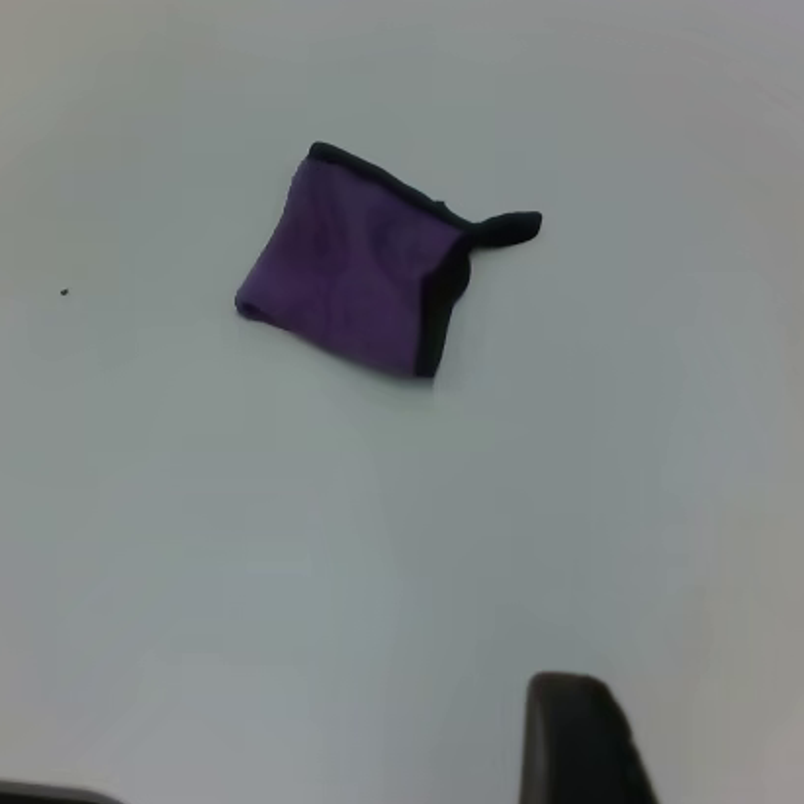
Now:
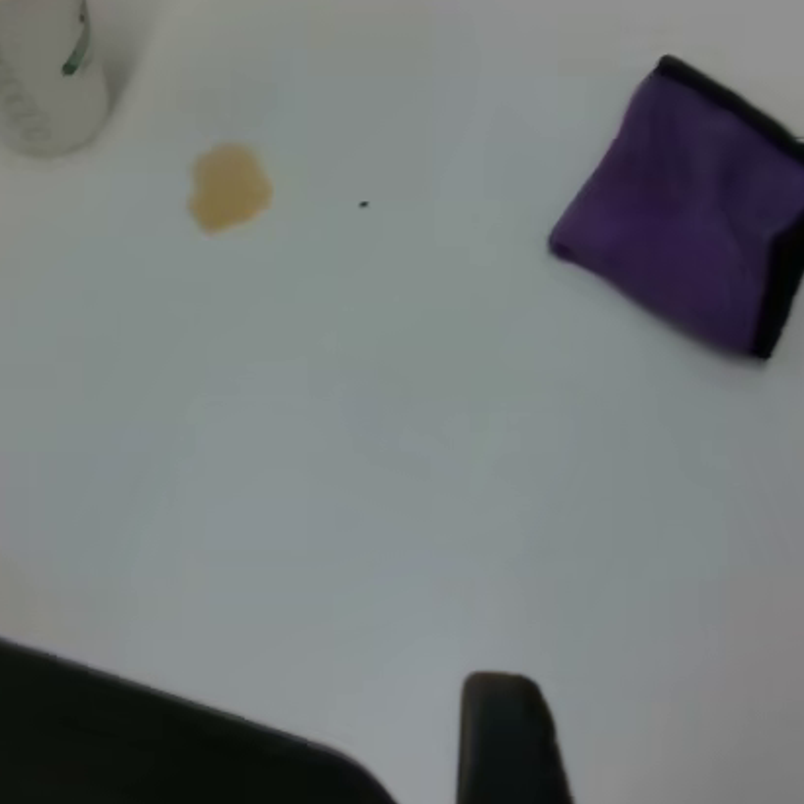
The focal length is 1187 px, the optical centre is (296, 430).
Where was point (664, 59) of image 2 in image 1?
[316, 145]
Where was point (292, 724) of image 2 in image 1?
[45, 773]
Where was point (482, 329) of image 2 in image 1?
[187, 385]
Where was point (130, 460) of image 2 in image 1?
out of view
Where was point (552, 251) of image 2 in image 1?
[240, 311]
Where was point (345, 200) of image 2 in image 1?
[47, 292]
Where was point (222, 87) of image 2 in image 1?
out of view
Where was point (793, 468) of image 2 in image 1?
[470, 466]
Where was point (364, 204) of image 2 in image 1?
[65, 292]
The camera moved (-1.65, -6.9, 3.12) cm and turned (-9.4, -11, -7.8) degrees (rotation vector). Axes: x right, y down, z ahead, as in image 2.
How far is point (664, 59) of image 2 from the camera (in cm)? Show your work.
Same point in image 1: (316, 145)
Lens distortion: small
Corrected for the turn = (316, 145) rotated by (9.4, 11, 7.8) degrees = (611, -60)
Disparity in y = -60 - 59 = -119 px
Pixels from centre = -60 - 430 = -490 px
Depth = (focal length * move down - pixels from centre * move ahead) / disparity = (1187 * (-6.9) - (-490) * 3.12) / (-119) = (-8190.3 - (-1528.8)) / (-119) = -6661.5 / (-119) = 56.0 cm
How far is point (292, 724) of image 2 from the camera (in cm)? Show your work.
Same point in image 1: (45, 773)
Lens distortion: small
Corrected for the turn = (45, 773) rotated by (9.4, 11, 7.8) degrees = (252, 544)
Disparity in y = 544 - 724 = -180 px
Pixels from centre = 544 - 430 = 114 px
Depth = (focal length * move down - pixels from centre * move ahead) / disparity = (1187 * (-6.9) - 114 * 3.12) / (-180) = (-8190.3 - 355.68) / (-180) = -8545.98 / (-180) = 47.5 cm
